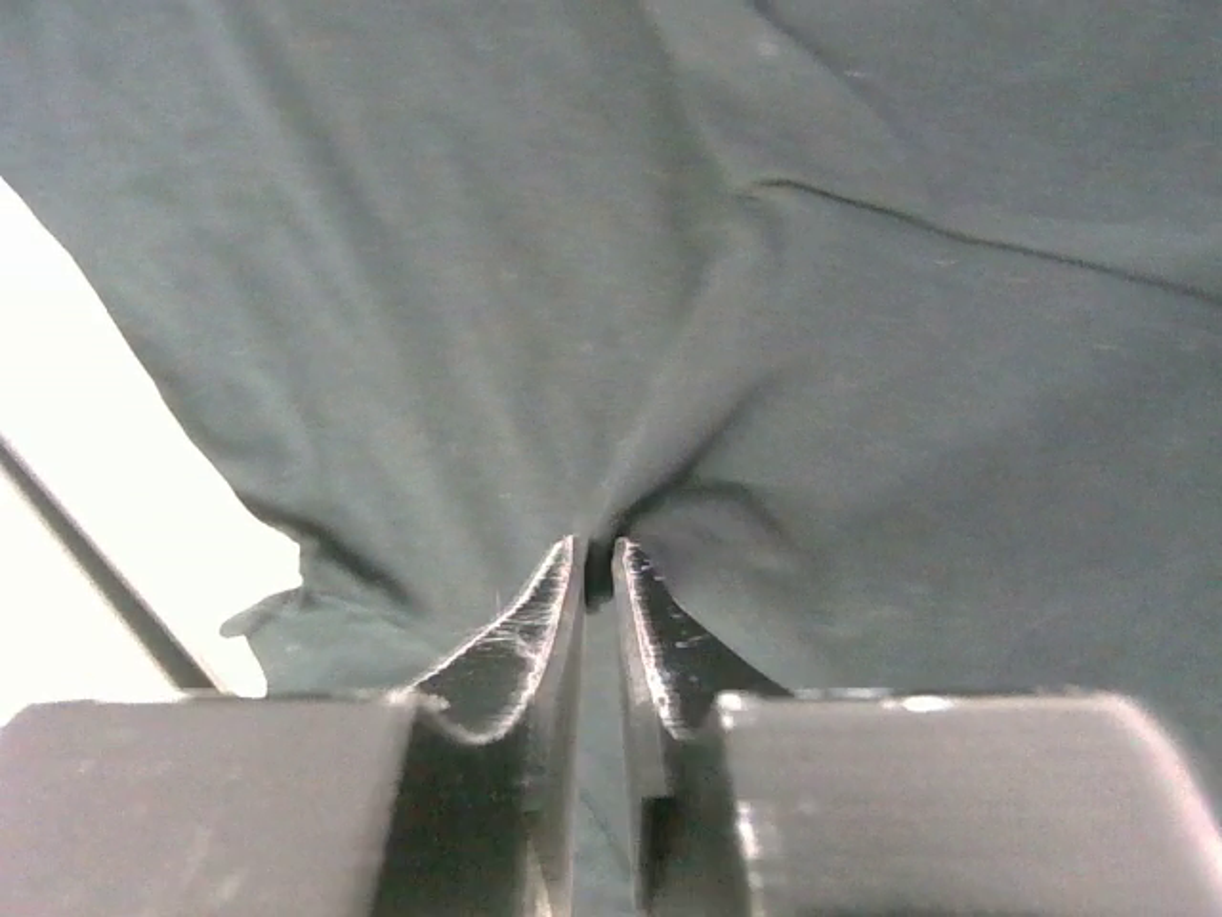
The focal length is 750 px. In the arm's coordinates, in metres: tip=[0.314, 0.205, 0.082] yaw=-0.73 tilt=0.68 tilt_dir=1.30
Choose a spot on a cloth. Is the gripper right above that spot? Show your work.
Cloth: at (816, 297)
Where the gripper would land: (598, 564)
Error right in the image: about 0.034 m
Error up in the image: about 0.049 m
Image right, in the arm's axes = (cos(yaw), sin(yaw)) = (cos(-0.73), sin(-0.73)) = (0.745, -0.667)
Image up, in the arm's axes = (-sin(yaw), cos(yaw)) = (0.667, 0.745)
Move = error right * image right + error up * image up = 0.034 * (0.745, -0.667) + 0.049 * (0.667, 0.745) = (0.058, 0.014) m
Target = tip + move = (0.314, 0.205) + (0.058, 0.014) = (0.372, 0.219) m
Length of the move = sqrt(0.058^2 + 0.014^2) = 0.060 m
Lined up (within 0.02 m)? 0.060 >= 0.02, so no
